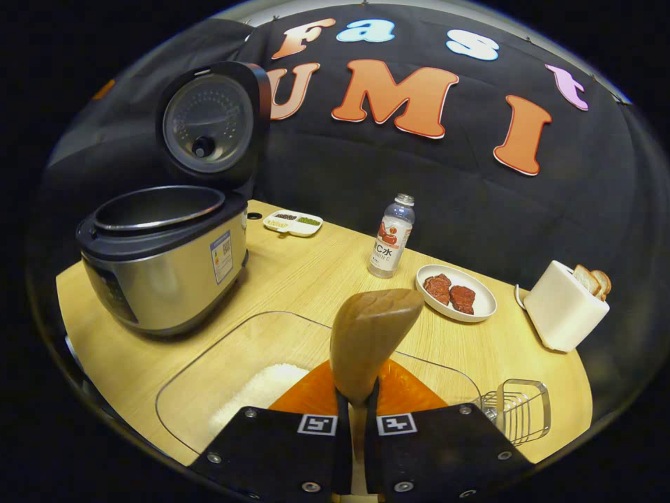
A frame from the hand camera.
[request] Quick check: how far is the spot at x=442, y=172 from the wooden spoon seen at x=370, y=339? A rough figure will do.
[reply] From the spot at x=442, y=172 to the wooden spoon seen at x=370, y=339 it is 26 in.
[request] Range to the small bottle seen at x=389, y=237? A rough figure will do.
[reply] Measured from the camera, the small bottle seen at x=389, y=237 is 17 in away.
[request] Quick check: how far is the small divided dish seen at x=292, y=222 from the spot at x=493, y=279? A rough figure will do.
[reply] Going straight from the small divided dish seen at x=292, y=222 to the spot at x=493, y=279 covers 26 in.
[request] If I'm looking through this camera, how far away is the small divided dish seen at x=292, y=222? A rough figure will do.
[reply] The small divided dish seen at x=292, y=222 sits 26 in from the camera.
